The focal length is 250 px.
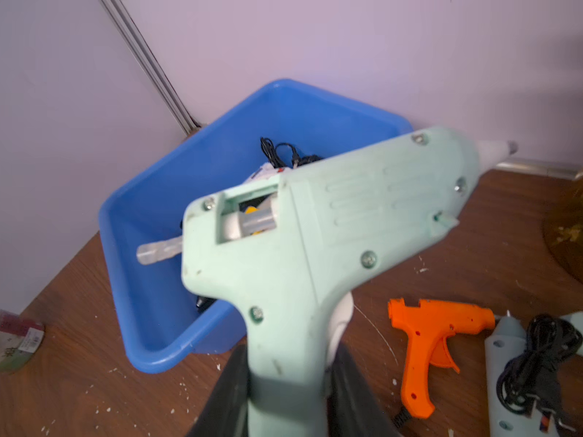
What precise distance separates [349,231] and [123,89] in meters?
0.748

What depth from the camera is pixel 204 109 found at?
66.5 cm

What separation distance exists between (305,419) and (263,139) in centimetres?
48.1

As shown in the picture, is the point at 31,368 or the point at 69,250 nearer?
the point at 31,368

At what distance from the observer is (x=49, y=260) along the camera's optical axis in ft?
1.788

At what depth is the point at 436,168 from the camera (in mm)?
84

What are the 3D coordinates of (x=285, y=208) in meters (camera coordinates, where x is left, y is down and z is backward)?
(0.002, -0.003, -0.082)

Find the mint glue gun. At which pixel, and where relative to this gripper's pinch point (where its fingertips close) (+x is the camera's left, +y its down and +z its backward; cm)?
(315, 235), offset (-0.7, -4.6, 1.6)

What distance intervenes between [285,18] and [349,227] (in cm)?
43.2

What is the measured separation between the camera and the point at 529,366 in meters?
0.207

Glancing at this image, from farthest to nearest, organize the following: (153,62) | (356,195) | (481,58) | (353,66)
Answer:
(153,62) > (353,66) > (481,58) > (356,195)

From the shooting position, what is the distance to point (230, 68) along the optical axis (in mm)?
515

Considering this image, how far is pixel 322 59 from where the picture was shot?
0.412 metres

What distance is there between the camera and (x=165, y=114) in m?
0.699

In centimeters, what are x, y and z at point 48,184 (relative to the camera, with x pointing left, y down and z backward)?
(54.0, -7.0, -52.0)

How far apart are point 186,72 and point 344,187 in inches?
25.99

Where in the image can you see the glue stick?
(161,251)

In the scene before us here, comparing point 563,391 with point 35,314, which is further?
point 35,314

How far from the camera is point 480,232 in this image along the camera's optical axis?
0.336m

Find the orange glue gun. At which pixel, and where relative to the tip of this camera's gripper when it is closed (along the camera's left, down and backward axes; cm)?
(438,329), offset (-15.2, 5.7, -16.9)
